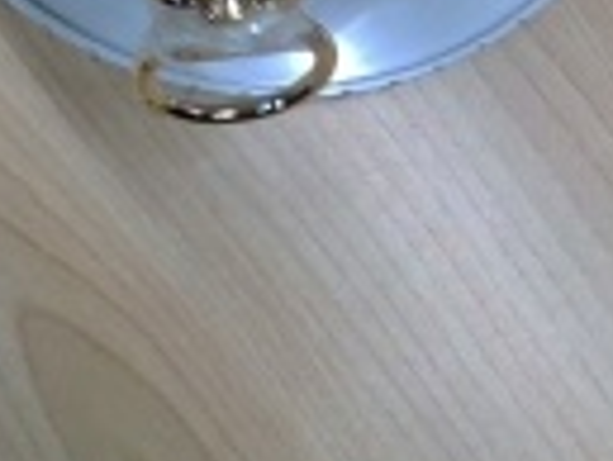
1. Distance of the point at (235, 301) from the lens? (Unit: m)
0.221 meters.
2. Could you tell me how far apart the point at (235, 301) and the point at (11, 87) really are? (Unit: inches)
2.5 inches.
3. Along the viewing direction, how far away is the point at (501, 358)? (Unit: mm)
230 millimeters.
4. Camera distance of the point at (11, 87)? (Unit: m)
0.210 meters.
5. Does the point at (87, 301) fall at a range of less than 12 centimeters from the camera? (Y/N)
N.
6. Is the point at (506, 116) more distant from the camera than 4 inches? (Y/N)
Y.
